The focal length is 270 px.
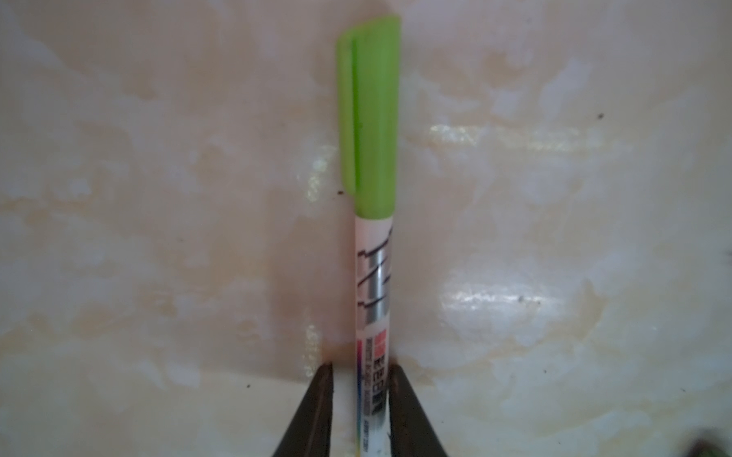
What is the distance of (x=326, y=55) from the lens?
0.066m

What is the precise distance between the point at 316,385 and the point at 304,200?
0.051 meters

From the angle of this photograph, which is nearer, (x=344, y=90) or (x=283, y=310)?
(x=344, y=90)

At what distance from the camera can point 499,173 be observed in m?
0.075

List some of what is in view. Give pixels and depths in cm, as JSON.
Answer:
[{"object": "lime cap", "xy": [375, 114], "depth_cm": 6.2}, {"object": "white printed pen", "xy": [373, 305], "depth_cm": 7.8}]

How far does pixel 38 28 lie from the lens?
0.064 metres

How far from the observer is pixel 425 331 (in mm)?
92

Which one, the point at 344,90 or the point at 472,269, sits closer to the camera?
the point at 344,90

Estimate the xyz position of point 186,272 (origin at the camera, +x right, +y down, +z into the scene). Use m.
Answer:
(-0.057, 0.013, 0.086)

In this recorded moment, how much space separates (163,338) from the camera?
0.310 feet

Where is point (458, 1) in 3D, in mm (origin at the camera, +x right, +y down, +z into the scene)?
(21, -49, 62)

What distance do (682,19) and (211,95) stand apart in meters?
0.113

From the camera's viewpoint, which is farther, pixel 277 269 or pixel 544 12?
pixel 277 269

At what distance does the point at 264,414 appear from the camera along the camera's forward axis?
10.5 centimetres

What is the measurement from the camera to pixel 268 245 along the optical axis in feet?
0.270

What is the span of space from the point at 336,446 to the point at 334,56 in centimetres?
12.8

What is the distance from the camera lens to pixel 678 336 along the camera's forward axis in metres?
0.091

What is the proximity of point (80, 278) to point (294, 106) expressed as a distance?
89 millimetres
